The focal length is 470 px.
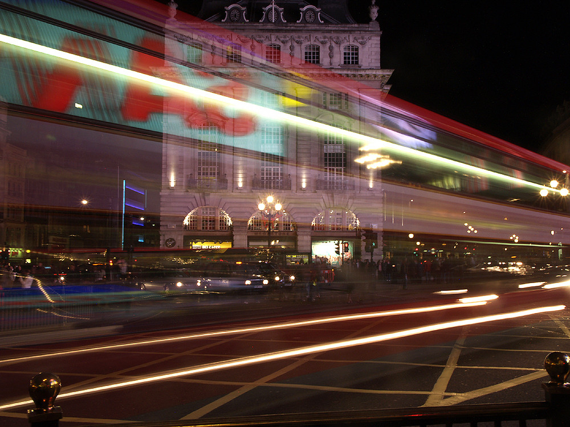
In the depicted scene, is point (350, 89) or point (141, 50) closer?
point (141, 50)

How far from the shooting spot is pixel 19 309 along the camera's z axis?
12875mm

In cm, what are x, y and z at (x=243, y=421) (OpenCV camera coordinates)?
(-19, 96, 215)

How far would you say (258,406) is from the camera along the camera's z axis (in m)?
5.36

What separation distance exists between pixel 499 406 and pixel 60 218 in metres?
36.9

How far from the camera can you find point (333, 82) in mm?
43281

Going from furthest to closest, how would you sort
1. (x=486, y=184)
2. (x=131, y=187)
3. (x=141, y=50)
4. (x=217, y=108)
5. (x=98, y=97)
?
1. (x=131, y=187)
2. (x=217, y=108)
3. (x=486, y=184)
4. (x=98, y=97)
5. (x=141, y=50)

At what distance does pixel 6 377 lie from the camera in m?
7.09

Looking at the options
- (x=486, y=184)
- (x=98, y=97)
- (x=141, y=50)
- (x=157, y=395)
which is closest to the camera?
(x=157, y=395)

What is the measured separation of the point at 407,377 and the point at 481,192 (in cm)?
1303

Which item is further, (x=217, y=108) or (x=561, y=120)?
(x=561, y=120)

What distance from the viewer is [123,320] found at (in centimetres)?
1337

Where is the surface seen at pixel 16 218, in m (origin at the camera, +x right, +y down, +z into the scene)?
(-24.43, 0.44, 42.50)

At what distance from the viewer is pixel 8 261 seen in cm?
2464

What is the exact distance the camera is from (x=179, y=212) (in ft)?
136

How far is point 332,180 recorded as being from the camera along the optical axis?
43.0m

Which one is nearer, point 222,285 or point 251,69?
point 222,285

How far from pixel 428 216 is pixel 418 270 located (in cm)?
817

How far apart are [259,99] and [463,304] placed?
576 inches

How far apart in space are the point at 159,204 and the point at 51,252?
14.5m

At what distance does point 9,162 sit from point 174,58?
36800 millimetres

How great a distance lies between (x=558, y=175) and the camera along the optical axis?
20391 millimetres

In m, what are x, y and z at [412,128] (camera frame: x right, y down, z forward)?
(4.38, -2.91, 16.08)
